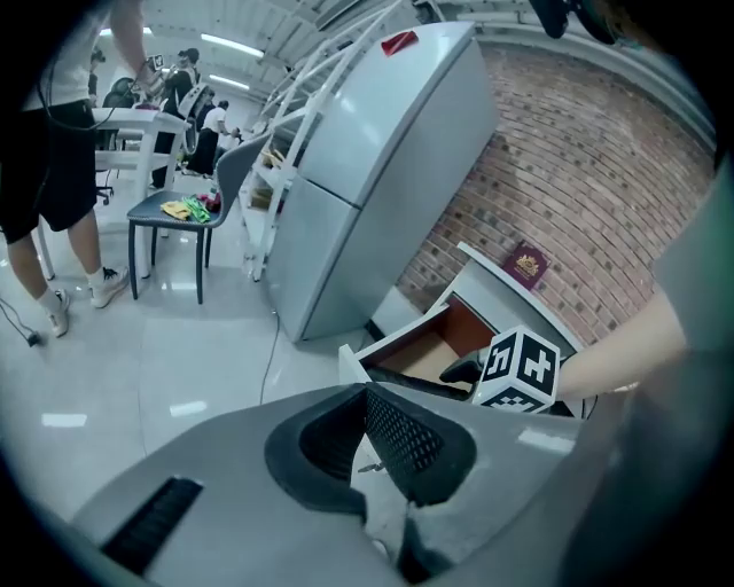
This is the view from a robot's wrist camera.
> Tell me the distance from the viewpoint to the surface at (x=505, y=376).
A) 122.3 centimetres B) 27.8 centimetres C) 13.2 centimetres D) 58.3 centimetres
C)
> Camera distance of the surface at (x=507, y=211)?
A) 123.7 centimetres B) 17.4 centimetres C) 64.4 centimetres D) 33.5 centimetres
C)
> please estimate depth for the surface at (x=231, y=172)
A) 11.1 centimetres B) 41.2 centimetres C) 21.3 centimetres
B)
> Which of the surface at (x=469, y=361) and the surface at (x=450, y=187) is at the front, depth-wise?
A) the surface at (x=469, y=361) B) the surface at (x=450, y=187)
A)
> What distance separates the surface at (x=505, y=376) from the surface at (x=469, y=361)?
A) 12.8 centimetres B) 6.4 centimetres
A)
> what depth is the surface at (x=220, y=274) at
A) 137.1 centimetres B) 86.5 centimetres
B)
